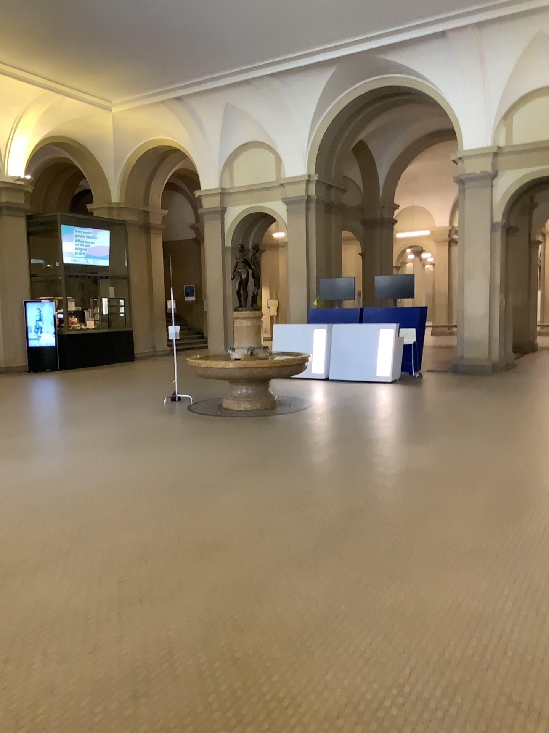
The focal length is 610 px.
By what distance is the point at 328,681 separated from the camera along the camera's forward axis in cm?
255

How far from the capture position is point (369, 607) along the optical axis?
3.17m

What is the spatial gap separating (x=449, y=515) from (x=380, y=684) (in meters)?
2.06

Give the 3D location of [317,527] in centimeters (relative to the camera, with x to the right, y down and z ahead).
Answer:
(31, 118, 427)

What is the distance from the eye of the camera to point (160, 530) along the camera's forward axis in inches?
169

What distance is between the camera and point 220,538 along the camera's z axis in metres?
4.11

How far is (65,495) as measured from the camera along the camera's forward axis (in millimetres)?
4977

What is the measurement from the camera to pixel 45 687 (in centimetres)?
255

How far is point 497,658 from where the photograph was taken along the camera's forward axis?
8.82 ft

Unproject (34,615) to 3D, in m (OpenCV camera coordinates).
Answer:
(-1.24, 1.33, 3.14)

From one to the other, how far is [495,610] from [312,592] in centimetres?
95

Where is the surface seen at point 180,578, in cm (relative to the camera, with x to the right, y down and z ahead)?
(-54, 128, 354)

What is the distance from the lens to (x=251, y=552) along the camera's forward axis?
3871 mm

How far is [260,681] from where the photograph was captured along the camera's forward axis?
256 centimetres
